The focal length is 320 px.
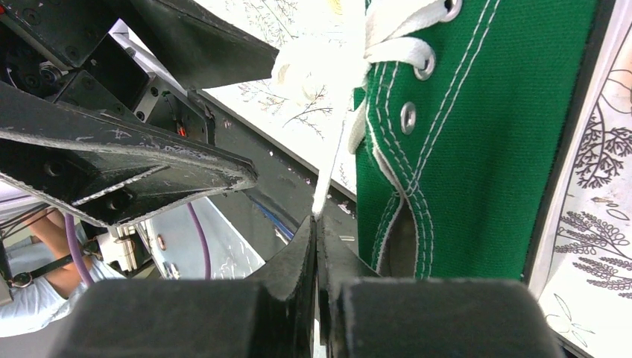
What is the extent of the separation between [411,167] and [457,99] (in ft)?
0.08

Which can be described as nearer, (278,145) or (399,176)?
(399,176)

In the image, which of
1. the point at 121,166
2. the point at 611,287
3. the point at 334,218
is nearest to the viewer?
the point at 611,287

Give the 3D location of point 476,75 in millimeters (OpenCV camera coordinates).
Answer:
(47, -32, 95)

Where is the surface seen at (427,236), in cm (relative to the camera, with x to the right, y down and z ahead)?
(3.7, 1.8, 11.0)

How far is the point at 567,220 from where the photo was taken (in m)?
0.12

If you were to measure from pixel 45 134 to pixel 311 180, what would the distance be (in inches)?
6.21

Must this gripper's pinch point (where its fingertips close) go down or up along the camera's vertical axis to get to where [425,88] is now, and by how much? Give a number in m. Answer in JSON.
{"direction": "up", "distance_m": 0.047}

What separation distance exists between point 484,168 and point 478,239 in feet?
0.08

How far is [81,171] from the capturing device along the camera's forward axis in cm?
14.3

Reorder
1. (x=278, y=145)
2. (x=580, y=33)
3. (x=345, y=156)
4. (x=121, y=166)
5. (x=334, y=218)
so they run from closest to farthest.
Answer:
1. (x=580, y=33)
2. (x=121, y=166)
3. (x=345, y=156)
4. (x=334, y=218)
5. (x=278, y=145)

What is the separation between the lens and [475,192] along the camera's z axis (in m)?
0.10

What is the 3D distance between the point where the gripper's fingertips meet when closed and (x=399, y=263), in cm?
4.3

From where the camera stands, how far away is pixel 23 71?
0.460 ft

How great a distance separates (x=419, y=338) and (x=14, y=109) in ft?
0.47

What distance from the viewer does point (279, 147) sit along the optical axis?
26.0 centimetres

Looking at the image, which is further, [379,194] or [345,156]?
[345,156]

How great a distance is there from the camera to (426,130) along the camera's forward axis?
10.1 cm

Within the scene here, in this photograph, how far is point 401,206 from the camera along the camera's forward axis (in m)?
0.12

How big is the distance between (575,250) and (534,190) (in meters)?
0.05

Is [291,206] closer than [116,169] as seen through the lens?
No

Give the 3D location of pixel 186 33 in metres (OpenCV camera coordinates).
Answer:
(-0.067, -0.075, 0.162)

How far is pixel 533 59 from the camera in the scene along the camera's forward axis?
0.09m

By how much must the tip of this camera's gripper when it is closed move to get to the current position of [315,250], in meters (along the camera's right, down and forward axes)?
(0.000, 0.004, -0.043)

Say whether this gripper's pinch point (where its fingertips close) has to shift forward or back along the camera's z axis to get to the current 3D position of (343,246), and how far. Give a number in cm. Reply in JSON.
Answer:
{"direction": "back", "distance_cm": 4.5}

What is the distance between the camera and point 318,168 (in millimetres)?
230

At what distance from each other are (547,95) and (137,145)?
0.14 metres
